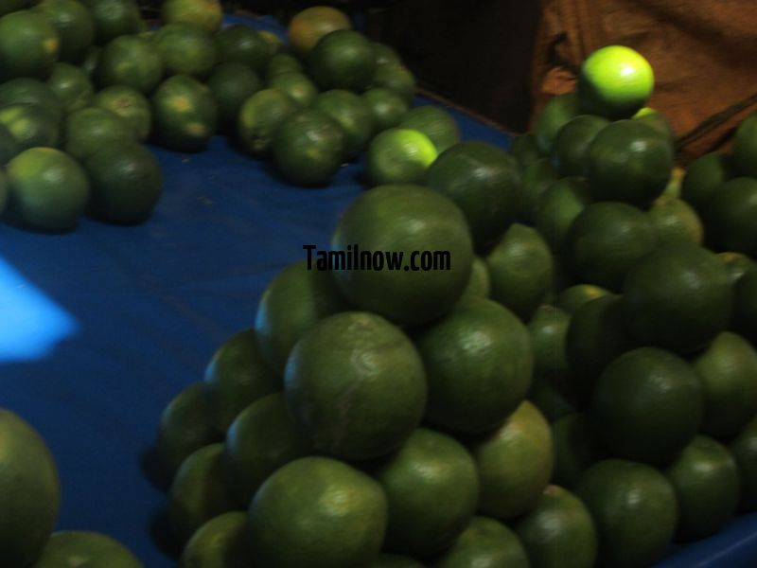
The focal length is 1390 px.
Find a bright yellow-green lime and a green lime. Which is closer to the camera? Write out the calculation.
Bright yellow-green lime: at (615, 82), depth ≈ 116.2 cm
Green lime: at (356, 385), depth ≈ 73.4 cm
Compare the depths: 73.4 < 116.2
Closer: green lime
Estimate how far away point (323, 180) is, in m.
1.306
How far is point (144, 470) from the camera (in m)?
0.885
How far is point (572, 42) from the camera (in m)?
1.454
